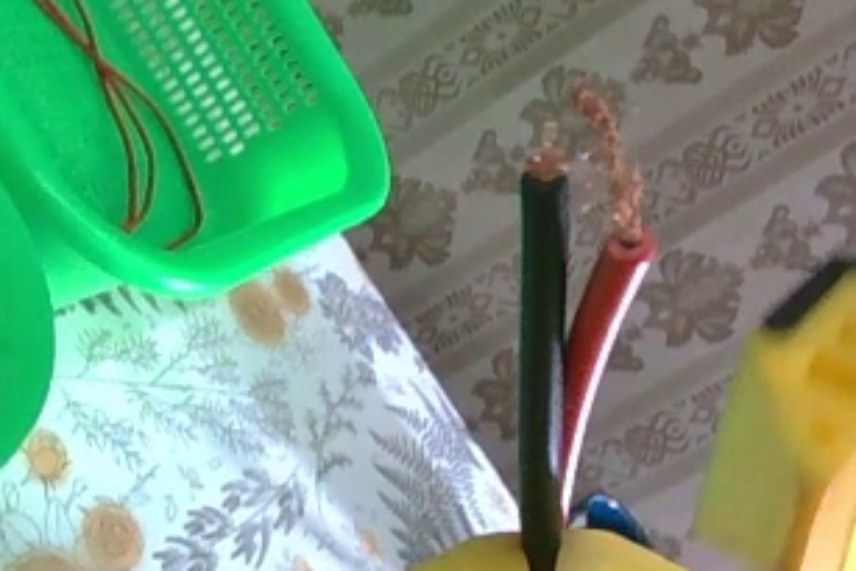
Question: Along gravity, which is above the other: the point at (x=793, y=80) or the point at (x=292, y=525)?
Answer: point at (x=793, y=80)

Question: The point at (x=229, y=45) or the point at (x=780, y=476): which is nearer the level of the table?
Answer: point at (x=229, y=45)

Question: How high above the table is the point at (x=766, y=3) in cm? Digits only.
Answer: 29.5

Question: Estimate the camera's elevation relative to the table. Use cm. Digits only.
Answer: 30.4

